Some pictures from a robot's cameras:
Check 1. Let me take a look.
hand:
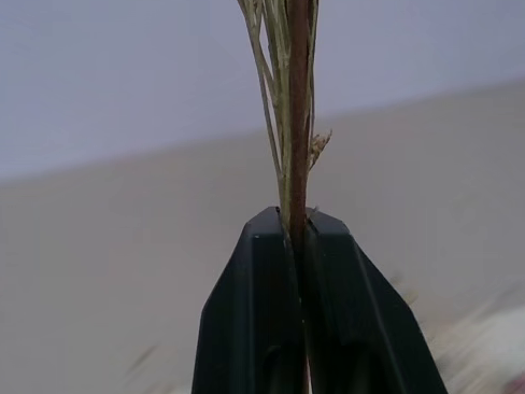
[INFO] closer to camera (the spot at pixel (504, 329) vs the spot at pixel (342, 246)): The spot at pixel (342, 246)
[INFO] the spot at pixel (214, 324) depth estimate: 7 centimetres
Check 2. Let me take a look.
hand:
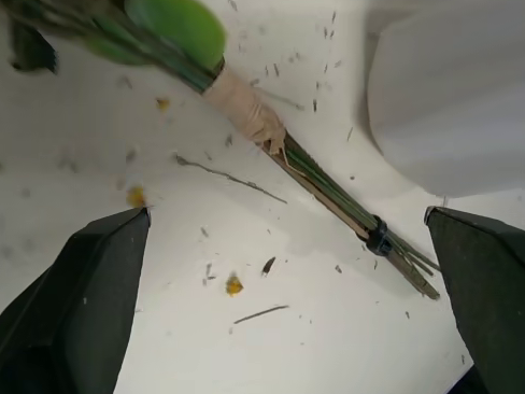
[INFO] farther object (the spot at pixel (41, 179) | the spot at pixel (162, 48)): The spot at pixel (41, 179)
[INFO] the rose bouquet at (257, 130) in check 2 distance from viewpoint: 13 centimetres
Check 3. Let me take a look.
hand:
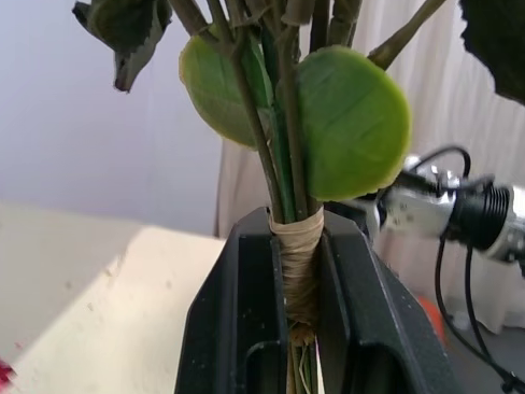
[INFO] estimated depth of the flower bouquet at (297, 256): 8 centimetres
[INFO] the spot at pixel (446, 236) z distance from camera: 37 centimetres
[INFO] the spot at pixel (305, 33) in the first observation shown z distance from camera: 8 centimetres
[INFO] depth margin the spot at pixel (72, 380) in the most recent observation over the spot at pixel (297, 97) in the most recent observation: 32 centimetres
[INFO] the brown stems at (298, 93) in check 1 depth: 8 centimetres
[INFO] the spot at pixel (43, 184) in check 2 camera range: 13 centimetres
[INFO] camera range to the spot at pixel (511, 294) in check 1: 39 centimetres
